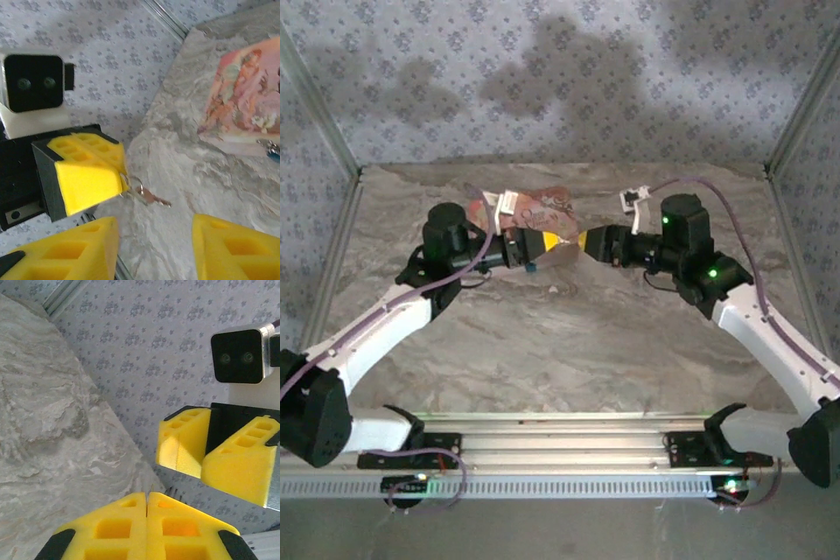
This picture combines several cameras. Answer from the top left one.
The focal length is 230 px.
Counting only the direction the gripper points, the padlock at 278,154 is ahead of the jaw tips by 214 mm.
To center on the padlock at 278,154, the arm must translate right.
